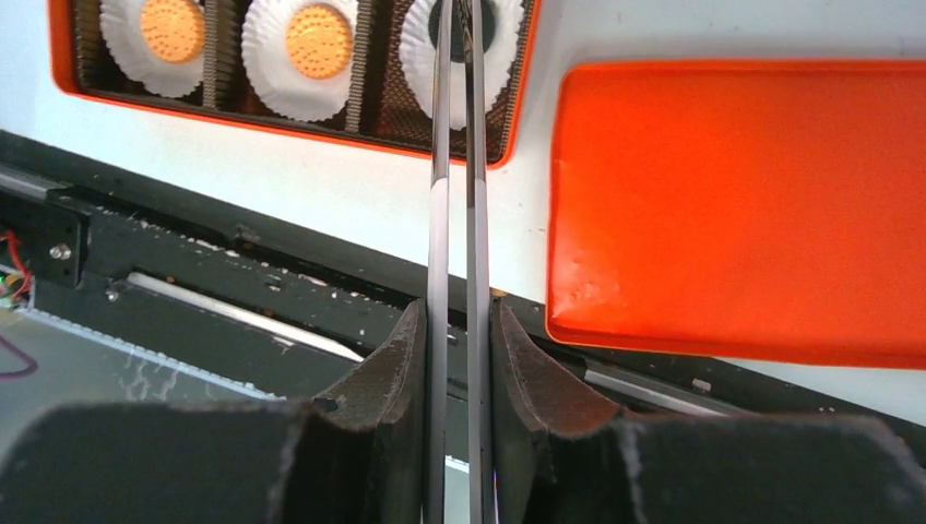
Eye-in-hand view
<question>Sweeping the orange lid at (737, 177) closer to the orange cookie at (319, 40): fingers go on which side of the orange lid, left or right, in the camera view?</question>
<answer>right</answer>
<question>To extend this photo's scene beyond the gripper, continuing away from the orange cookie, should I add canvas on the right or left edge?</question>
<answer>right</answer>
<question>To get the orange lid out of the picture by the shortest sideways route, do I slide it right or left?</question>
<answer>right</answer>
